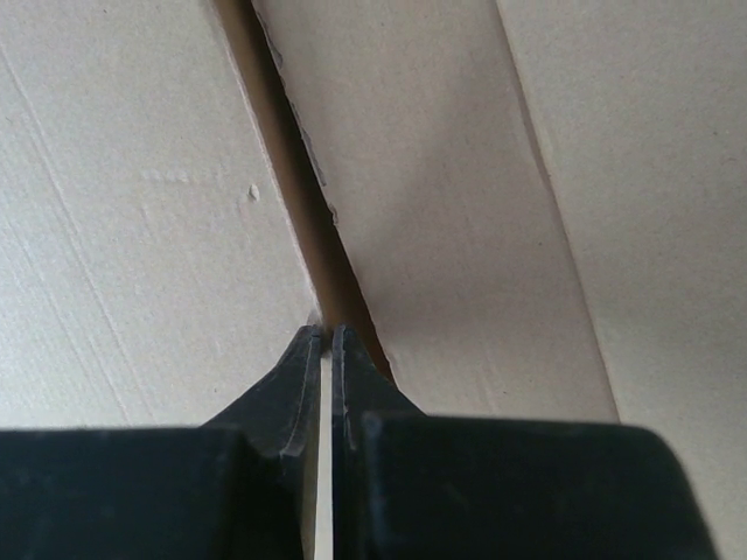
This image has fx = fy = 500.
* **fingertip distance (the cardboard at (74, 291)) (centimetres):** 10.0
